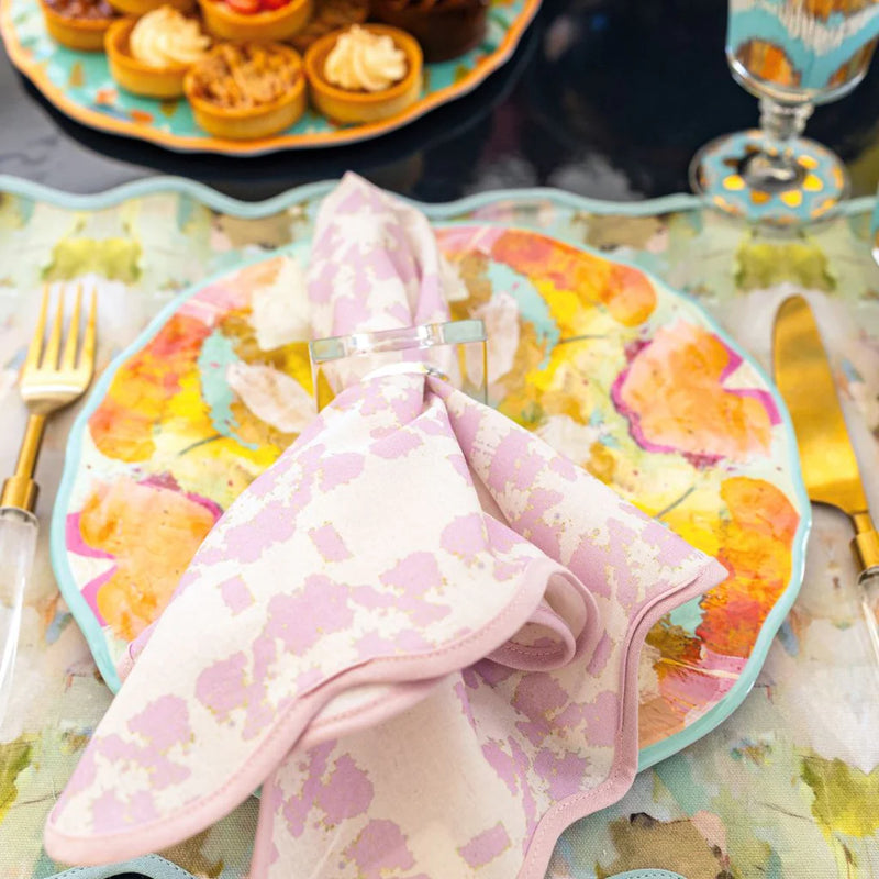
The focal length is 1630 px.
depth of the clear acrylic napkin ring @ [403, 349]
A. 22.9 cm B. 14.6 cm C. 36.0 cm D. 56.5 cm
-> D
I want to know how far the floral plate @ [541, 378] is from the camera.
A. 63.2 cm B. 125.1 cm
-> A
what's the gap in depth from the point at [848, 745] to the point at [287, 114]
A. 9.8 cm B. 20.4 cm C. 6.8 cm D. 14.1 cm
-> B
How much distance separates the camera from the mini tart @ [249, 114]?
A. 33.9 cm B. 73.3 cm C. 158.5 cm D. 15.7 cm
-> B
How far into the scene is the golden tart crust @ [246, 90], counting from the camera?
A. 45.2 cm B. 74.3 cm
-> B
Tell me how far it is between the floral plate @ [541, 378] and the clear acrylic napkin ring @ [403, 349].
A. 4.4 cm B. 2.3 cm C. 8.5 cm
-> C
